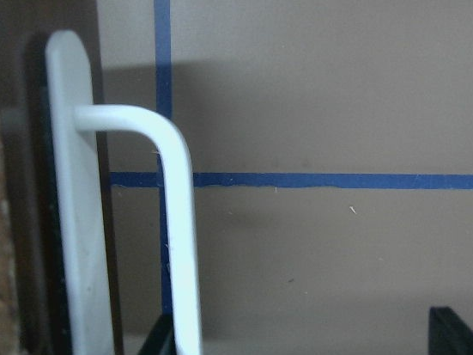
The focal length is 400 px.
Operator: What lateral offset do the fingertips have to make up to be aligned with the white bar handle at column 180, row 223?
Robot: left by 0.047 metres
